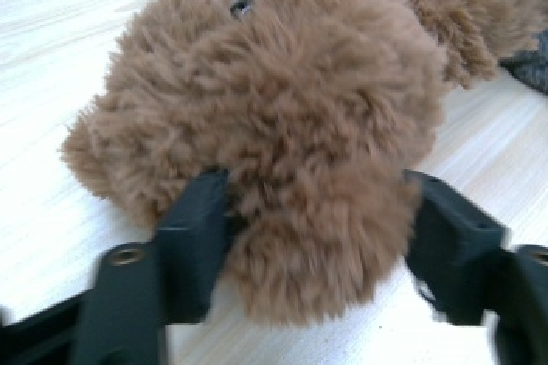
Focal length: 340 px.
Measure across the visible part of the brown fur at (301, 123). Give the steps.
True size ≈ 9.8 cm
Edges: (131, 26), (415, 189)
Apparent size = √((415 - 131)² + (189 - 26)²) = 327 px
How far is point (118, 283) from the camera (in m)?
0.06
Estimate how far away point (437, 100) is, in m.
0.10
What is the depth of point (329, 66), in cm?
9.2
